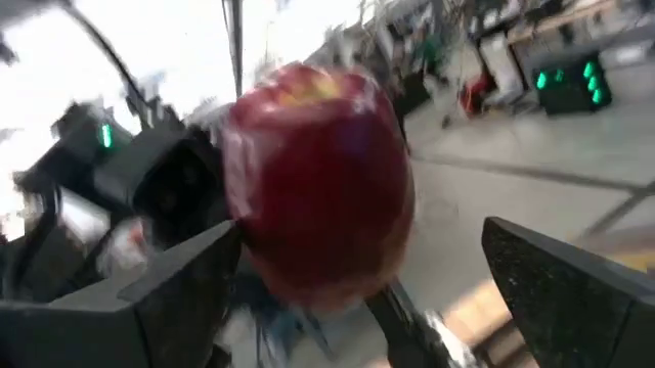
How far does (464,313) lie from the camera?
2.417 feet

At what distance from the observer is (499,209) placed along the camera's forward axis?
2.517m

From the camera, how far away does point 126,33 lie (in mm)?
3017

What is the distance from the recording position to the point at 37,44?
2645 mm

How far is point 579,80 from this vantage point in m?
2.911

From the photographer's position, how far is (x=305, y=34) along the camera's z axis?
11.218 ft

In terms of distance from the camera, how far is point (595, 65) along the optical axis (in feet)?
9.256

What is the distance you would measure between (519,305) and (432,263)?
8.130 feet

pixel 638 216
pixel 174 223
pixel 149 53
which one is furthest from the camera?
pixel 149 53

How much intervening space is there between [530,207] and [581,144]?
82.0cm

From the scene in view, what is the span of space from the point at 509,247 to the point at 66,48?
11.925 ft

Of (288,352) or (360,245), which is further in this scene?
(288,352)

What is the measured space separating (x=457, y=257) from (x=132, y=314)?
2.479 m

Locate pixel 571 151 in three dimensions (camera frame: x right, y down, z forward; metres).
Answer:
(1.964, -0.262, 2.622)

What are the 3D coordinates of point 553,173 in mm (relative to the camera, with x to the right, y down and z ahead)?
(1729, -87, 2499)

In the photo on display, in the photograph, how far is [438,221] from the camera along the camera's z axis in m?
2.832

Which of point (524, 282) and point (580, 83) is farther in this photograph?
point (580, 83)

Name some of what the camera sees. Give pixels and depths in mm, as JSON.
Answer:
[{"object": "apple", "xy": [317, 184], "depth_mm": 104}]
